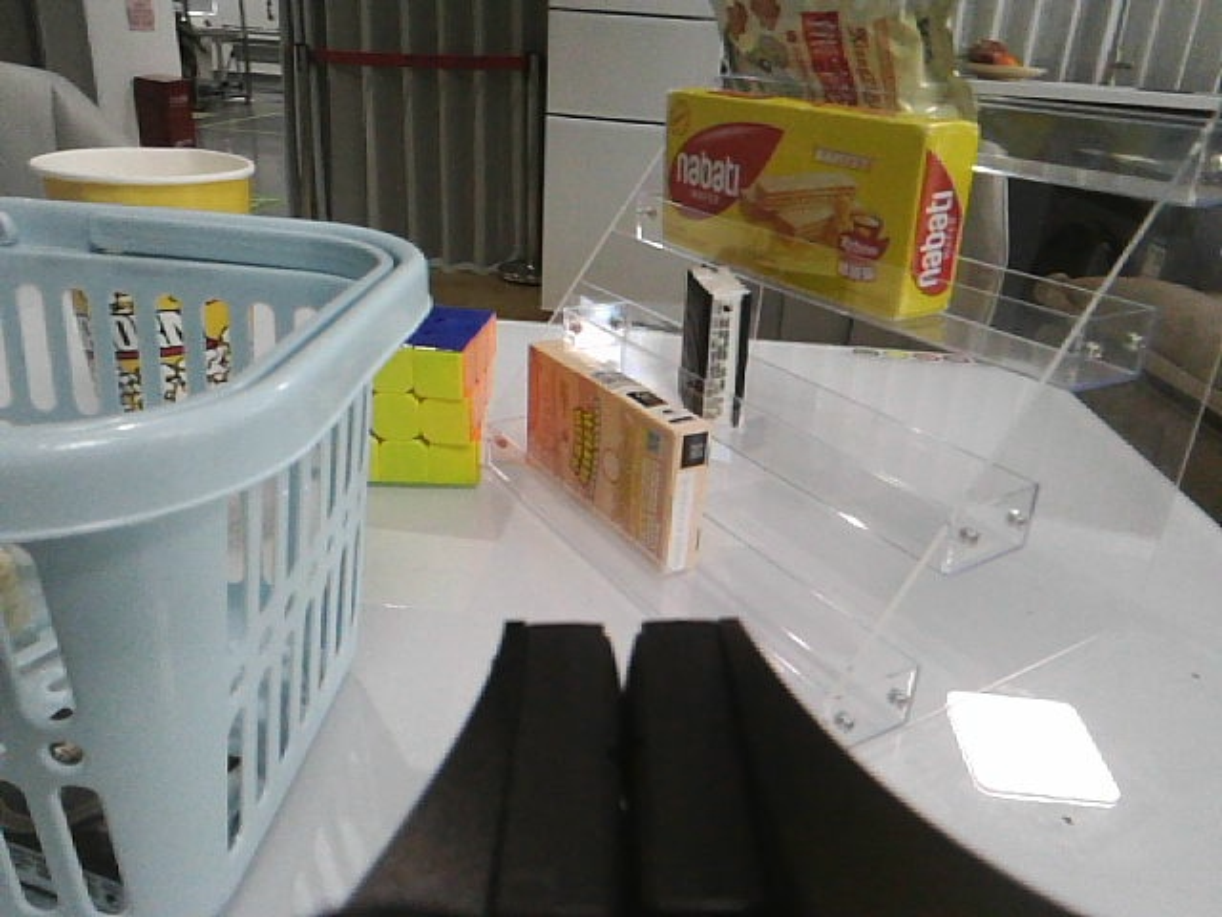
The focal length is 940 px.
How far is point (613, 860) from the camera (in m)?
0.07
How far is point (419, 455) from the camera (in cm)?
56.9
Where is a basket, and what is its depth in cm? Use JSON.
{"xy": [180, 535], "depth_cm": 21.2}
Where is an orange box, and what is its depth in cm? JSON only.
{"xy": [837, 201], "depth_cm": 46.5}
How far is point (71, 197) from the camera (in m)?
0.51
